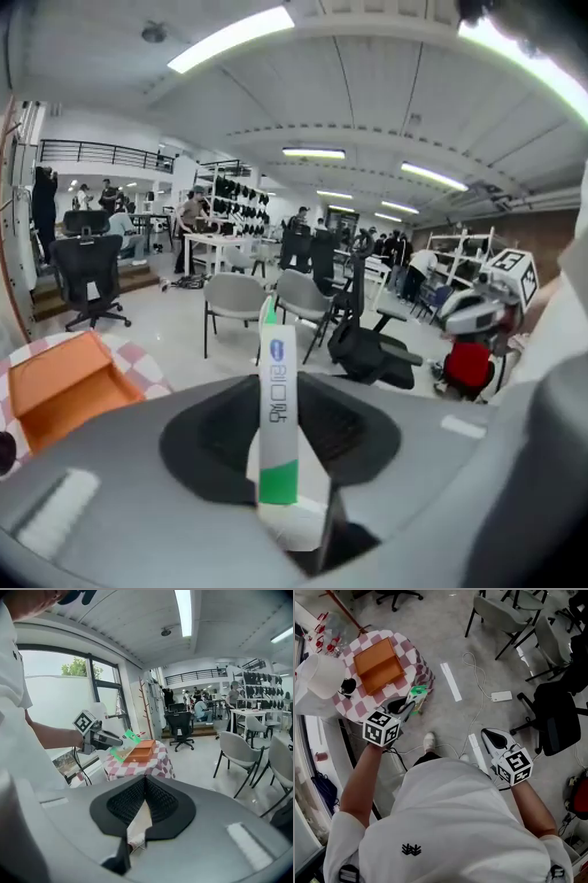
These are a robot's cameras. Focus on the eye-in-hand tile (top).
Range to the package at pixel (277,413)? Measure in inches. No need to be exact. That's 4 inches.
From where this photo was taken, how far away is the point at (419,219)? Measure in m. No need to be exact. The camera is 4.55 meters from the point at (419,219).
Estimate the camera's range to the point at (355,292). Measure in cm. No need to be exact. Depth: 88 centimeters.
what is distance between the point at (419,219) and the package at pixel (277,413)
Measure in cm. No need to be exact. About 631 centimeters apart.
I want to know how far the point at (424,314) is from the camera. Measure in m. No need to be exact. That's 3.28 meters.
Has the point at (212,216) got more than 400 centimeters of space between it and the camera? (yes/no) No
